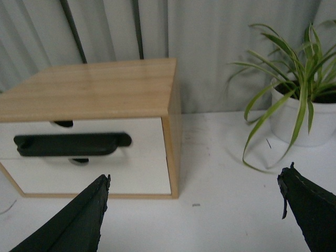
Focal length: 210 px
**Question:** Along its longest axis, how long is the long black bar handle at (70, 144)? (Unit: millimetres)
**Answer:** I'd guess 188mm.

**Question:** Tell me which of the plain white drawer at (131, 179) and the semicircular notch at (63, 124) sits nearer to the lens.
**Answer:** The semicircular notch is nearer.

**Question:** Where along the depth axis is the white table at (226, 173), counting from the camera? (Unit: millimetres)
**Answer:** Somewhere near 480mm.

